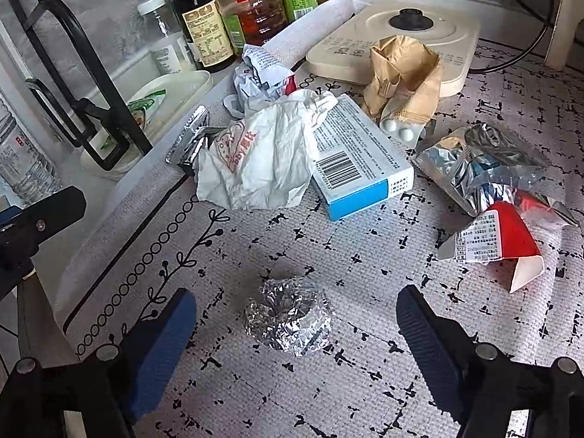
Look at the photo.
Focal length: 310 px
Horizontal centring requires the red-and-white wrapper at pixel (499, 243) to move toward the left.
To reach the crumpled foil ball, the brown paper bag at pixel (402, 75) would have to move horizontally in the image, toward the left.
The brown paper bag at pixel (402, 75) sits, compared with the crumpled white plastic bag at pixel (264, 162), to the right in the photo.
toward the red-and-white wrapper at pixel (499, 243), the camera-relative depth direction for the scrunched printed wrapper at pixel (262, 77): closer
